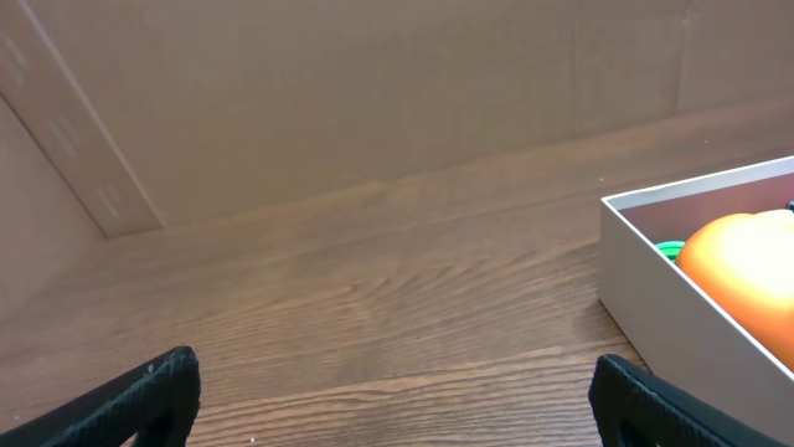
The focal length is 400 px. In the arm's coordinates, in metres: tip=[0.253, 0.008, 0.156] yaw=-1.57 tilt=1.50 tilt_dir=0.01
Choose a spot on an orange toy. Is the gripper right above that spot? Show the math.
Orange toy: at (735, 260)
Where the gripper would land: below the image
Error right in the image ≈ 0.166 m
Error up in the image ≈ 0.108 m
Image right, in the arm's axes = (cos(yaw), sin(yaw)) = (cos(-1.57), sin(-1.57)) = (0.001, -1.000)
Image up, in the arm's axes = (-sin(yaw), cos(yaw)) = (1.000, 0.001)
Move = error right × image right + error up × image up = 0.166 × (0.001, -1.000) + 0.108 × (1.000, 0.001) = (0.108, -0.166) m
New position = tip + move = (0.253, 0.008) + (0.108, -0.166) = (0.361, -0.158) m
Distance to move = √(0.108² + (-0.166)²) = 0.198 m
Lined up (within 0.02 m)? 0.198 ≥ 0.02, so no
